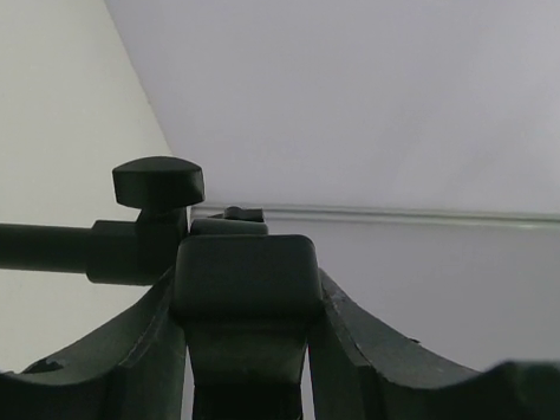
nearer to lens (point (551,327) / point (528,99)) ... point (528,99)
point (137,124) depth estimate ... 59.5 centimetres
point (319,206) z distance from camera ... 104.2 centimetres
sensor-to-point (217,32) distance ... 51.2 centimetres
